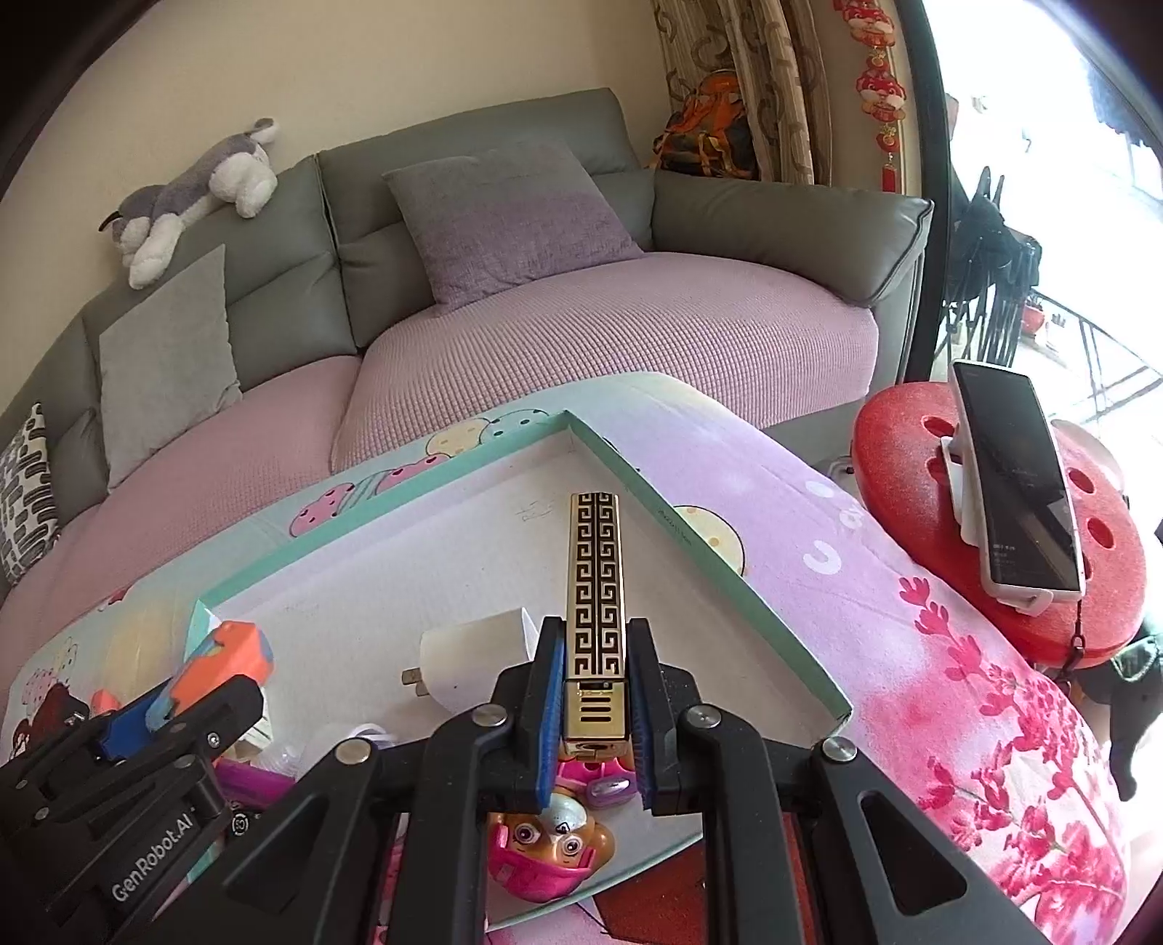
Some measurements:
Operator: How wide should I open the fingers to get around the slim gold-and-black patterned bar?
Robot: 1.5 centimetres
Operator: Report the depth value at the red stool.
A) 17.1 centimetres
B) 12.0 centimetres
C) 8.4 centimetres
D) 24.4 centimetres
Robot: D
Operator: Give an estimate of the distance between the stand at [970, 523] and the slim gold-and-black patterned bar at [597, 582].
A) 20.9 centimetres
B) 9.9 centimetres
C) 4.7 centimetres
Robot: A
